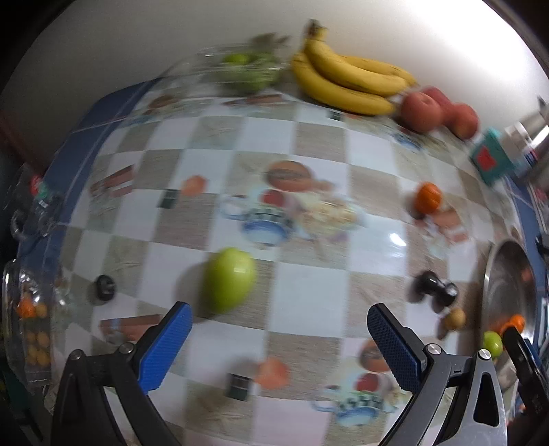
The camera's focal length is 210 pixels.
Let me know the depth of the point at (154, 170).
8.7 in

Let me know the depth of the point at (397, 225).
7.9 in

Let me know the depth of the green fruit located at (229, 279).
5.9 in

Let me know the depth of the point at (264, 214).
8.0 in

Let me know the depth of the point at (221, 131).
9.4 in

